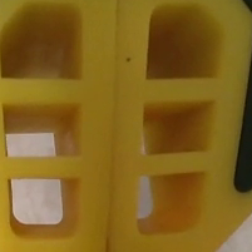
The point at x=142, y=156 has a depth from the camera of 0.073 m.
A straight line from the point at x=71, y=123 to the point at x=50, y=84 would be 0.008 m long.
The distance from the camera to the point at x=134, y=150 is 0.072 m.
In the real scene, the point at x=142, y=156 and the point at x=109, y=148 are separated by 0.005 m, point to point.
